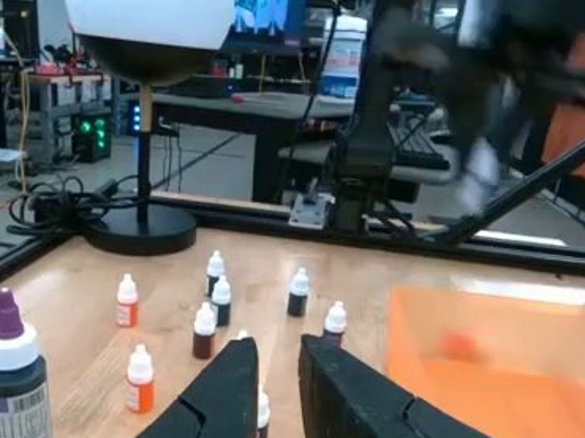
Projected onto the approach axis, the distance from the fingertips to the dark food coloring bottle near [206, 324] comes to 28.4 cm.
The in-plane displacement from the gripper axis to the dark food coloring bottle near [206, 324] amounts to 2.7 cm left and 14.0 cm down.
